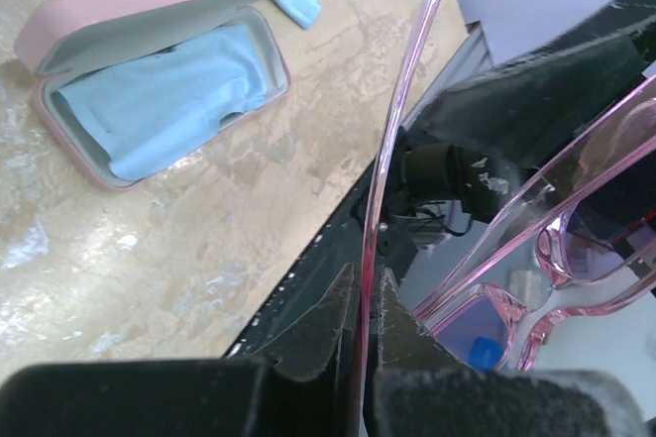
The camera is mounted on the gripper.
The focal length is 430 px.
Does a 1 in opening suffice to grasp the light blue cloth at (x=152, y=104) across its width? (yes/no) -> No.
